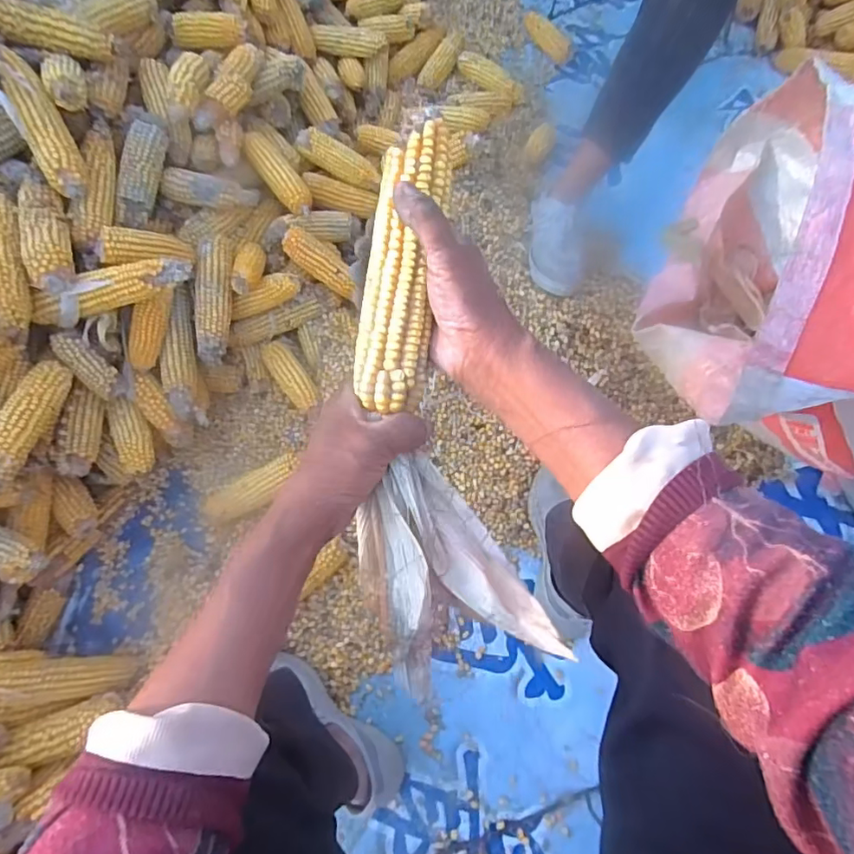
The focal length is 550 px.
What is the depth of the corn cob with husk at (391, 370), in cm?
33.4
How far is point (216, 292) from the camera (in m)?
0.74
